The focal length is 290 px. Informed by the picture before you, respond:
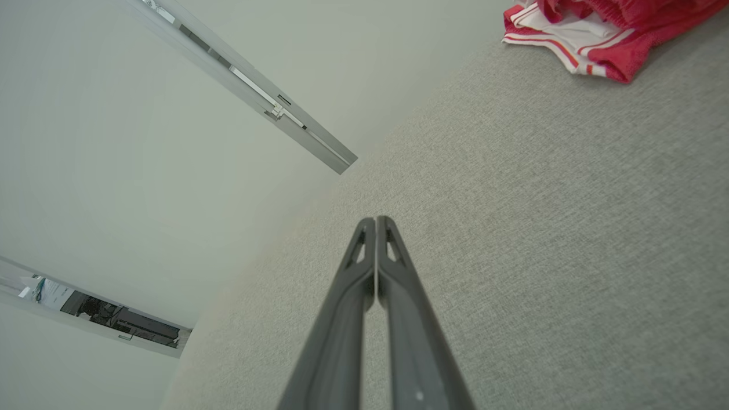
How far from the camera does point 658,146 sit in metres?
0.149

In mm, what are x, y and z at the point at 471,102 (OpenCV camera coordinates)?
(113, -109, 302)

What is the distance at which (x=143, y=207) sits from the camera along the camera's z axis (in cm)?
85.4

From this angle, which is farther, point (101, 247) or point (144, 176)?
point (101, 247)

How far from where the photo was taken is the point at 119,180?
79.3 cm

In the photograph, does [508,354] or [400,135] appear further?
[400,135]

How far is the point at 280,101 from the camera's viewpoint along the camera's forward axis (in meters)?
0.708

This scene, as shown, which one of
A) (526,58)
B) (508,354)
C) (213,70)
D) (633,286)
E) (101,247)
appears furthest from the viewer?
(101,247)

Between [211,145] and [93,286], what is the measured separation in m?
0.804

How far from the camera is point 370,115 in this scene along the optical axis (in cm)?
74.3

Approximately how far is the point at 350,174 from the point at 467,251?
0.867 feet

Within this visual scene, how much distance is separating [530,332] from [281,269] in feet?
1.108

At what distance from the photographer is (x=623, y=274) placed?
0.134 metres

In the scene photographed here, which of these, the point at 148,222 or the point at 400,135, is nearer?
the point at 400,135

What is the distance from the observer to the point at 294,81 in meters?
0.682

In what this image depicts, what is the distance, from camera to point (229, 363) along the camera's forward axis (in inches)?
14.75

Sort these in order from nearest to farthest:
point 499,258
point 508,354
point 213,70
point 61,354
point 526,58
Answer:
point 508,354, point 499,258, point 526,58, point 213,70, point 61,354

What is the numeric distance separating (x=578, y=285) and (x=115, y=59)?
0.903 metres

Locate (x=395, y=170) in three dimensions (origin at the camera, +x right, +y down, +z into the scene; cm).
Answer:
(3.6, -4.0, 33.4)

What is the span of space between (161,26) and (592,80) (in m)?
0.776

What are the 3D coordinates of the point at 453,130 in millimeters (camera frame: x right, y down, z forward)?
(92, -77, 295)

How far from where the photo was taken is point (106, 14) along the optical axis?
569 mm

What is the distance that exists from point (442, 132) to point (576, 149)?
5.56 inches
